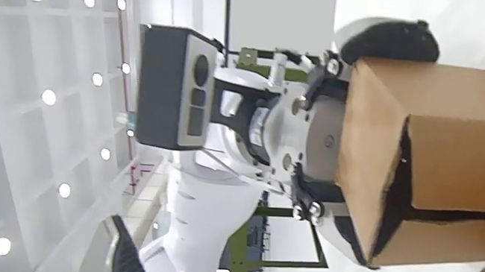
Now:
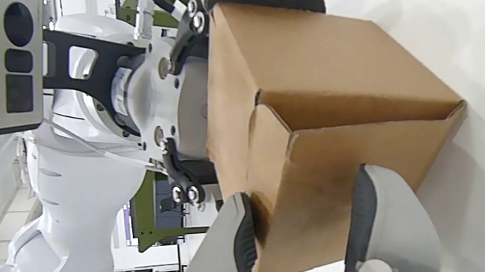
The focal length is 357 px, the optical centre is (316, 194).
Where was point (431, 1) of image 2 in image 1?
out of view
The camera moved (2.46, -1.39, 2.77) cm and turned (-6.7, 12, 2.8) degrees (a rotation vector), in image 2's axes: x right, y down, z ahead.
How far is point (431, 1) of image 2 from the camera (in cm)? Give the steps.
Same point in image 1: out of view, so can't triangulate
Depth by eye ≈ 14.3 cm
